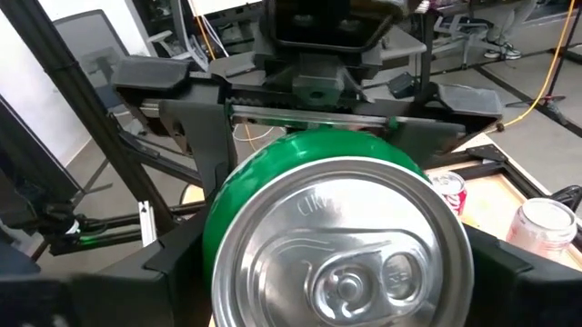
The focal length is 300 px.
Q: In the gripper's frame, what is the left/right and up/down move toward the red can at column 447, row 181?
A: Right 22.7 centimeters, down 13.4 centimeters
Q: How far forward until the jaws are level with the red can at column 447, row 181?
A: 32.8 centimeters
